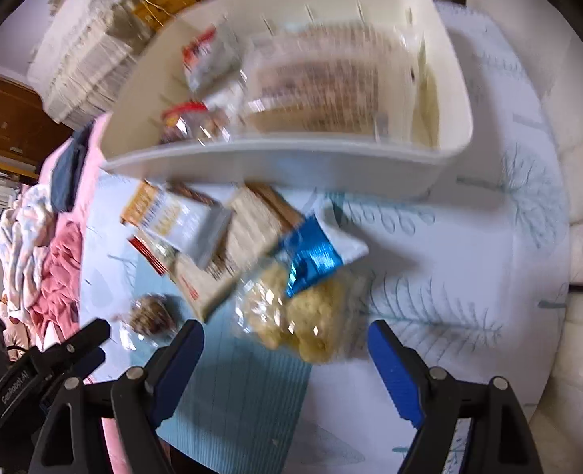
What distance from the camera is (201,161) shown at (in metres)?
0.153

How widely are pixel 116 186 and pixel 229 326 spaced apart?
0.964 feet

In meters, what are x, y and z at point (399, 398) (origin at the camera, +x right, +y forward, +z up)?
(0.041, 0.071, -0.060)

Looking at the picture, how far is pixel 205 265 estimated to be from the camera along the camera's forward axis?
0.189 m

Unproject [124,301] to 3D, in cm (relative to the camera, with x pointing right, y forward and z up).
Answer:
(-22.0, 26.1, -8.0)

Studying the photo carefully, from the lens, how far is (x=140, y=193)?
213 millimetres

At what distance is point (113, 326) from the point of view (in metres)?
0.267

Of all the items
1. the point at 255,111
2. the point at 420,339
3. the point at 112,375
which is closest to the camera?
the point at 255,111

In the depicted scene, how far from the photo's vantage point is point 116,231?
0.290 meters

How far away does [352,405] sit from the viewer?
0.156m

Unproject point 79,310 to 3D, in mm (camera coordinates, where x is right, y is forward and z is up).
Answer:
(-401, 318, -129)

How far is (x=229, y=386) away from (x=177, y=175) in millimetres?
203

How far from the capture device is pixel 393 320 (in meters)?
0.160

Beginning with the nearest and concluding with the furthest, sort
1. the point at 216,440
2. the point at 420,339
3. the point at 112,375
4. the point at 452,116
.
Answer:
the point at 452,116, the point at 420,339, the point at 216,440, the point at 112,375

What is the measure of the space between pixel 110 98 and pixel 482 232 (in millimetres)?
2022

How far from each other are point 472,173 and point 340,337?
0.163 metres

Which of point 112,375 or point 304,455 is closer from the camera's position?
point 304,455

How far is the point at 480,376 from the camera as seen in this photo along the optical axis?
0.125 metres

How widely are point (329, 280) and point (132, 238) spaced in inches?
8.40

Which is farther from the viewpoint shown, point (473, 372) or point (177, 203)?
point (177, 203)

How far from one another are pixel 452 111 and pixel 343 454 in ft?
0.866

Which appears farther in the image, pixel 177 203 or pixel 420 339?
pixel 177 203

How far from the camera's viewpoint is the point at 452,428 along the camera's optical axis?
0.042 meters
